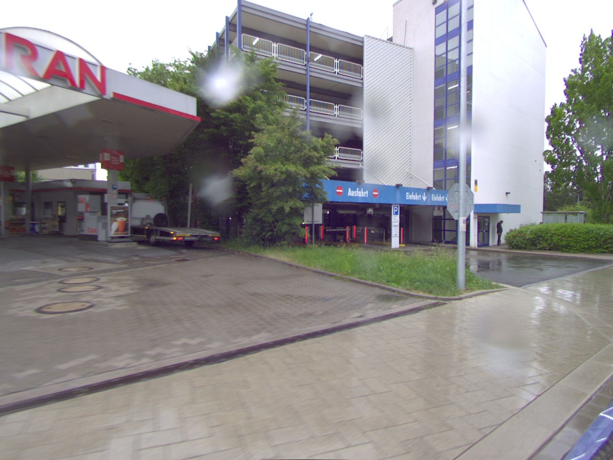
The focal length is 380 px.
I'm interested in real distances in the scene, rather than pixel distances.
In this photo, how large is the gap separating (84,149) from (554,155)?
3020 cm

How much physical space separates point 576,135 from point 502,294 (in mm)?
26250

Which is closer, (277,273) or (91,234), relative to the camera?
(277,273)

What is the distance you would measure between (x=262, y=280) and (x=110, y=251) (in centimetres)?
798

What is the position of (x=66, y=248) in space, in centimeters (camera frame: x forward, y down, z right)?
(1441, 69, -907)

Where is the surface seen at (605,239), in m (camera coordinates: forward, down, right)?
(20.18, 0.46, 15.86)

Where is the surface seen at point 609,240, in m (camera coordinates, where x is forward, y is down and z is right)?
(20.28, 0.55, 16.16)

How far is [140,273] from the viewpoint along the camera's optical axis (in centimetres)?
947

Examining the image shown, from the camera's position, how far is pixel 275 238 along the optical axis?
16083 mm

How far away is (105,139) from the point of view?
53.7 ft

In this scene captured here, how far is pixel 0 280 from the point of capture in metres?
8.07

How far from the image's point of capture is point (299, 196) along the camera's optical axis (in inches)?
611

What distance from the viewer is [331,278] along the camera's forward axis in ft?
30.0

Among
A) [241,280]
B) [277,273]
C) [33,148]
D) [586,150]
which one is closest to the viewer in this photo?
[241,280]

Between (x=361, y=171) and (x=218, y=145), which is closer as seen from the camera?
(x=218, y=145)

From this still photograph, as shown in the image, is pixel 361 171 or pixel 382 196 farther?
pixel 361 171

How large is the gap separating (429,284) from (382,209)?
22.9 meters

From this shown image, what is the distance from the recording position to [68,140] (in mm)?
17530

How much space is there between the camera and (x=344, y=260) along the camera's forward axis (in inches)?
411

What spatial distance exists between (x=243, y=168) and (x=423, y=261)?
7.95 m

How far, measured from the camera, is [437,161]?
29.0 meters

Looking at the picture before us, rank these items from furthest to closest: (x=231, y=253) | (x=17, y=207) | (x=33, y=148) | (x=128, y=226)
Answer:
(x=17, y=207)
(x=33, y=148)
(x=128, y=226)
(x=231, y=253)

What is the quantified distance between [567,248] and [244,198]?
1801cm
